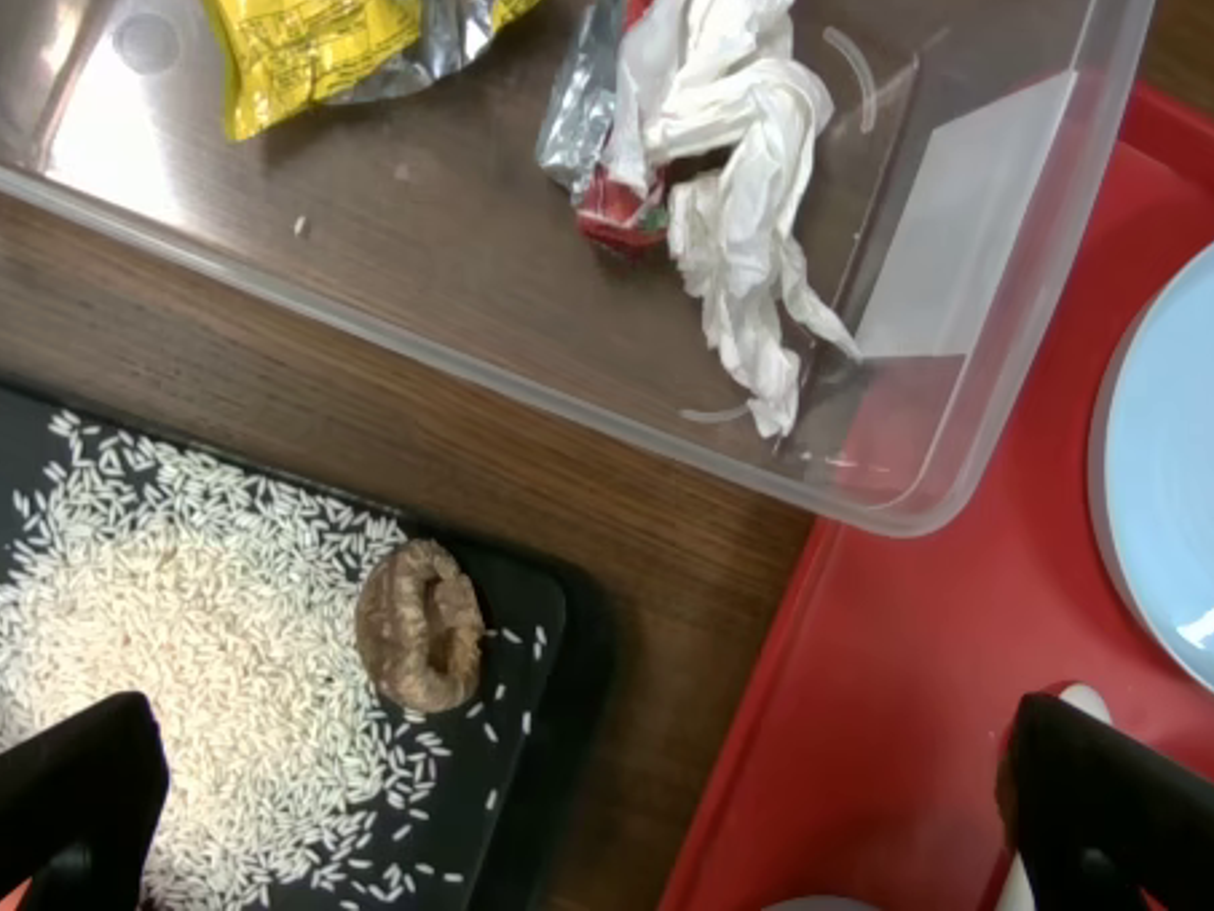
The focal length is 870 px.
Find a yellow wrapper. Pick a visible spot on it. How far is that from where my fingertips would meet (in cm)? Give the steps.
Where the fingertips would meet: pixel (582, 739), depth ≈ 9.5 cm
Yellow wrapper: pixel (312, 9), depth ≈ 25.0 cm
Ahead = object depth - fingertip depth = 25.0 - 9.5 = 15.5 cm
Right of the fingertips ≈ -8.0 cm
Down from the fingertips ≈ -15.6 cm
Total distance = √(ahead² + right² + down²) = √(15.5² + (-8.0)² + (-15.6)²) = 23.4 cm
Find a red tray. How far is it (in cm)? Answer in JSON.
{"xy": [931, 625], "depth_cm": 30.7}
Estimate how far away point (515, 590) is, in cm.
28.5
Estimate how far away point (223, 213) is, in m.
0.27
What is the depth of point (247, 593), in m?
0.27
